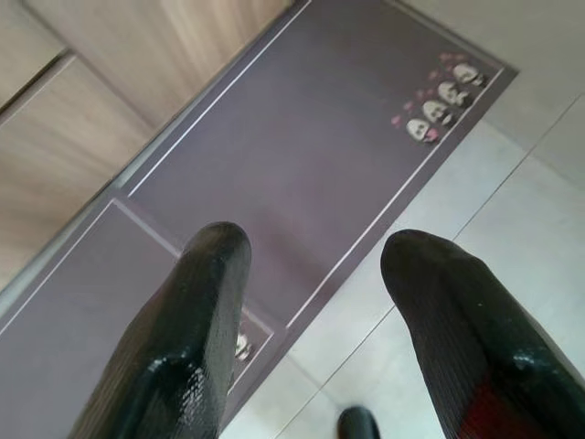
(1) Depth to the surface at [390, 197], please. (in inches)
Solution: 27.3
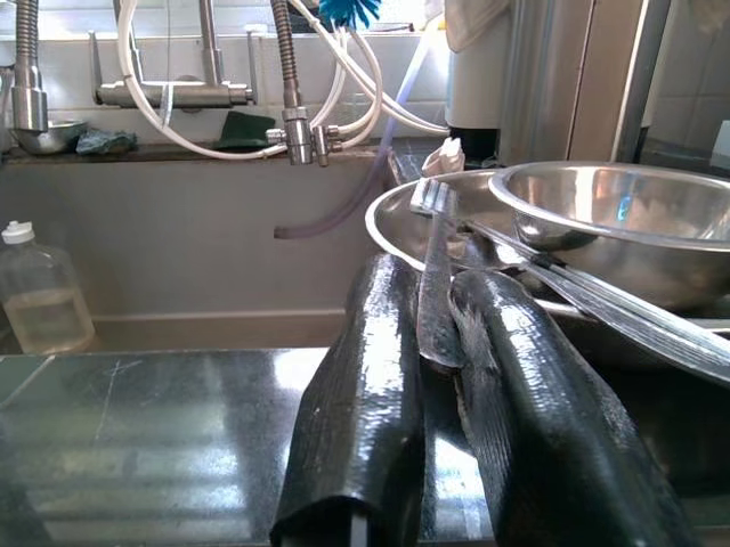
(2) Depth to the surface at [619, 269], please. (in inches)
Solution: 6.9
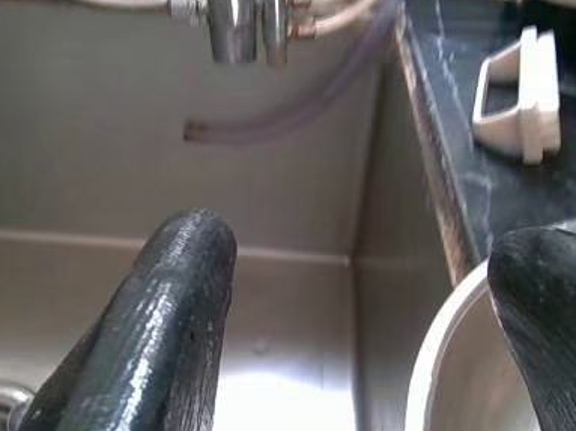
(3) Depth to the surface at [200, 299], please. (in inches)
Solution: 2.9
